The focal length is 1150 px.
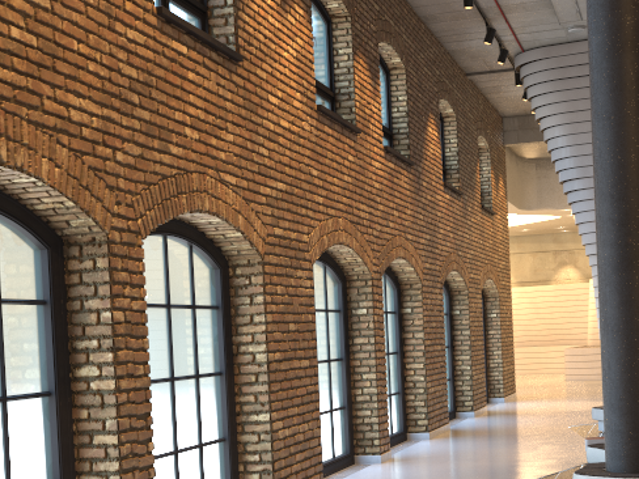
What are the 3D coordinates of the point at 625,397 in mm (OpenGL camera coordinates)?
(1655, -851, -6163)

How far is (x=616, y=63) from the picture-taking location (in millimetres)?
6301

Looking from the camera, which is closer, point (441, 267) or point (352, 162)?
point (352, 162)

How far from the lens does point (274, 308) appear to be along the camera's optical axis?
33.5ft

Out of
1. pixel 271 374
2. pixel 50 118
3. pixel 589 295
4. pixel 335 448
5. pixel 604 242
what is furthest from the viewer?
pixel 589 295

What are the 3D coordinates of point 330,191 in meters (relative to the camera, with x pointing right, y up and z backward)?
(0.12, 0.49, -12.26)

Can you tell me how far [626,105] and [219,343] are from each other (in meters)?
4.68

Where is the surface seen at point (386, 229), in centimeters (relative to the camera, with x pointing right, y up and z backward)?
(84, 11, -1450)

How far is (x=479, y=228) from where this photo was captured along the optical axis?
21.7 meters

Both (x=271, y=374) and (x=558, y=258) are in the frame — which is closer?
(x=271, y=374)

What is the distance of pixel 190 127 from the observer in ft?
28.7

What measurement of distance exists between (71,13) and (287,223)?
158 inches

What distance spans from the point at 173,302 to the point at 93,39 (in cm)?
245

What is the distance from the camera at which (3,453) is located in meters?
6.61

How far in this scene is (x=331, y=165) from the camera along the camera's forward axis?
12295mm

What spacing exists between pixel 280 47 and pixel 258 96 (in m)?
0.90

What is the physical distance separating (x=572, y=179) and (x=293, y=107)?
9452mm

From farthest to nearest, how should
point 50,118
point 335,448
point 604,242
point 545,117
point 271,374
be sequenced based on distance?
point 545,117 > point 335,448 > point 271,374 > point 50,118 > point 604,242

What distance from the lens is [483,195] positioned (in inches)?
927

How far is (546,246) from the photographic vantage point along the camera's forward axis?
130ft

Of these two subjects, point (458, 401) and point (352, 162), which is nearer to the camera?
point (352, 162)

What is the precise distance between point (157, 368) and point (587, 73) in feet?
40.5

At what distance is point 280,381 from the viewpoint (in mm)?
10283
